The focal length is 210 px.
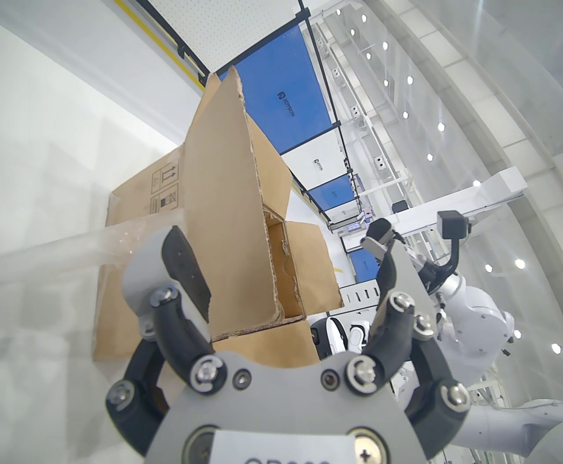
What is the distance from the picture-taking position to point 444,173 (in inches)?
228.57

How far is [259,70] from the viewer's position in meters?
2.07

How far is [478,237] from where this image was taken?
5.95m

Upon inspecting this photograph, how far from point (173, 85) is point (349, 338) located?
9.140ft

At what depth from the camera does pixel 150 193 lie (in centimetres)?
25.8

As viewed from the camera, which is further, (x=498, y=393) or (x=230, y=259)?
(x=498, y=393)

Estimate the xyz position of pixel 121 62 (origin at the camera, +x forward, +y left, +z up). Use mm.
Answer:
(1196, 1016, 1045)

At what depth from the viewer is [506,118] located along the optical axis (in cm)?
440.5

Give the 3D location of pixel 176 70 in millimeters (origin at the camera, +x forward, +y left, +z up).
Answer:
(1695, 929, 1372)

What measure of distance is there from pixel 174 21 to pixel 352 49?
20.122 feet

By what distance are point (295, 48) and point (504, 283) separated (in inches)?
292.83

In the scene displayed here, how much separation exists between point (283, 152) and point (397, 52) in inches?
207.08

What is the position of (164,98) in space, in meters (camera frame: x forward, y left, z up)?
(1.461, 0.879, 0.966)

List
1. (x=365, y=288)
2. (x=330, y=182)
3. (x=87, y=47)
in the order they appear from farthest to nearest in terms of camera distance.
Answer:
(x=330, y=182), (x=365, y=288), (x=87, y=47)

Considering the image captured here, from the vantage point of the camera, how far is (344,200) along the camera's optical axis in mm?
4944

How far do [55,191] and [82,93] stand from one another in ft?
0.61

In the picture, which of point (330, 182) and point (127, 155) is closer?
point (127, 155)

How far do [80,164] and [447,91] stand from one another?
7.47 m

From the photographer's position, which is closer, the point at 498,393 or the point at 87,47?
the point at 87,47

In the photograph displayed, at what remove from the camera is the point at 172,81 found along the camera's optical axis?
160.5 cm

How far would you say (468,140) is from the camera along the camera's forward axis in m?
5.21

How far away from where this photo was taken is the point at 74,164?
276 mm

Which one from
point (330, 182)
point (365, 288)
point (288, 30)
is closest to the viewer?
point (288, 30)
